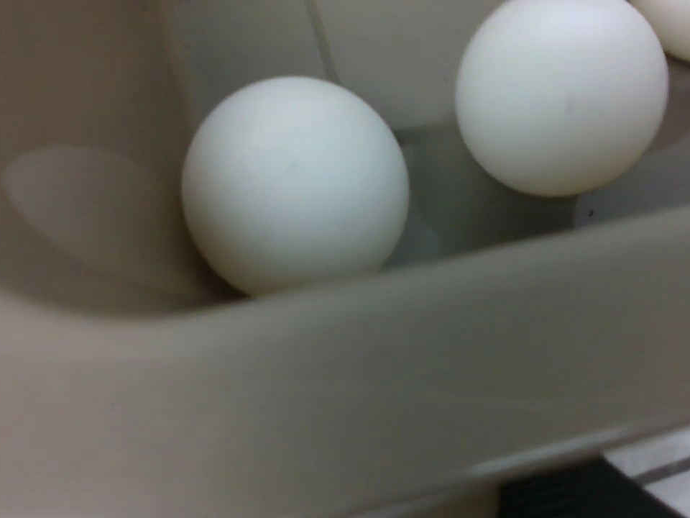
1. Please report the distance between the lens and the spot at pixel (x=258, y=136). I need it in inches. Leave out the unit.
4
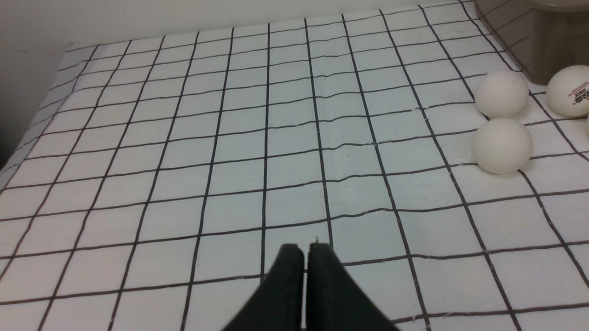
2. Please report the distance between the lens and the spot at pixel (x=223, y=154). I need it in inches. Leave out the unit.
14
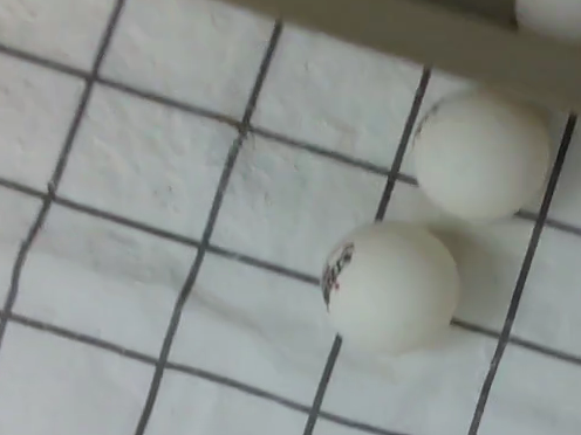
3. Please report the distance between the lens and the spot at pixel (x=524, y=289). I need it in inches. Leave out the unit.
13
